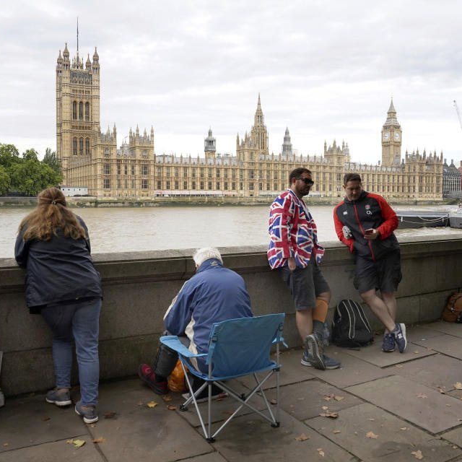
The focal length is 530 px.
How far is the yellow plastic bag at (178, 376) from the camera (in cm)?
361.3
